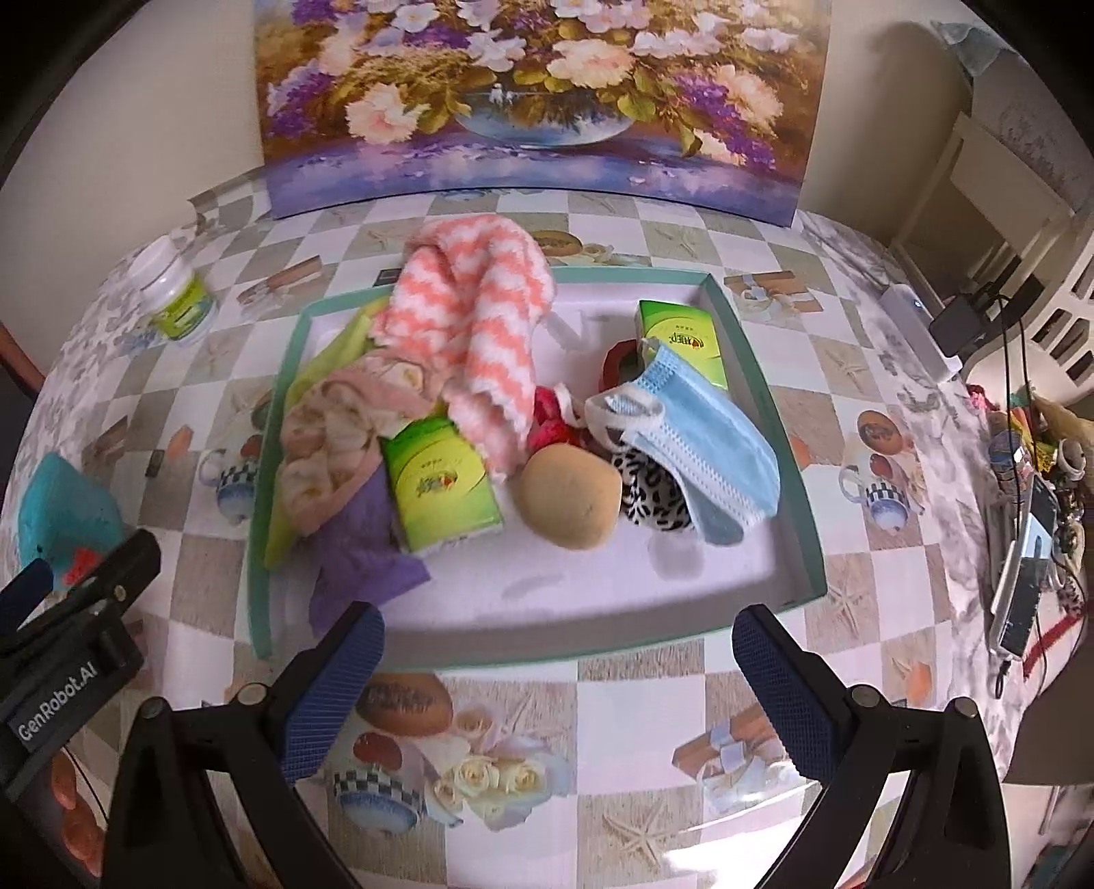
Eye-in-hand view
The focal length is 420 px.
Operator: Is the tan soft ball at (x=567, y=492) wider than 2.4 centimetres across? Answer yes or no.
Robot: yes
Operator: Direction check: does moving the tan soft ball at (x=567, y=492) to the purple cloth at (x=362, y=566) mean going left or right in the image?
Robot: left
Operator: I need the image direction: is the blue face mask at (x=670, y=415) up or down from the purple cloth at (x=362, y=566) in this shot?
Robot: up
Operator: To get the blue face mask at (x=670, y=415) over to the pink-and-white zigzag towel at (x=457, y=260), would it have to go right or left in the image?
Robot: left
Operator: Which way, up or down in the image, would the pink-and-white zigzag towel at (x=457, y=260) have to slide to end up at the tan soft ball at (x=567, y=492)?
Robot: down
